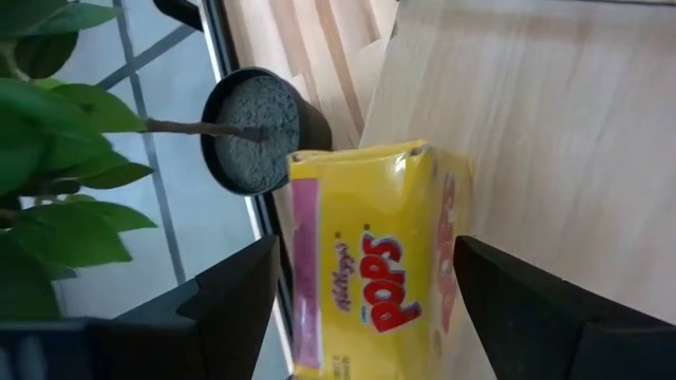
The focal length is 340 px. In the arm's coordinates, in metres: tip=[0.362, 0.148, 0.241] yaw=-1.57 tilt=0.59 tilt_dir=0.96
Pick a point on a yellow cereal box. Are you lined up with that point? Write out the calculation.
Yellow cereal box: pixel (371, 268)
Going straight down, the gripper lands at: (371, 252)
Gap right in the picture ≈ 0.010 m
Gap up in the picture ≈ 0.001 m
Picture right, in the arm's axes = (cos(yaw), sin(yaw)) = (cos(-1.57), sin(-1.57)) = (0.001, -1.000)
Picture up, in the arm's axes = (-sin(yaw), cos(yaw)) = (1.000, 0.001)
Move = gap right × picture right + gap up × picture up = 0.010 × (0.001, -1.000) + 0.001 × (1.000, 0.001) = (0.001, -0.010) m
Goal = tip + move = (0.362, 0.148) + (0.001, -0.010) = (0.363, 0.138) m
Distance to move = √(0.001² + (-0.010)²) = 0.010 m
Lined up (within 0.02 m)? 0.010 < 0.02, so yes
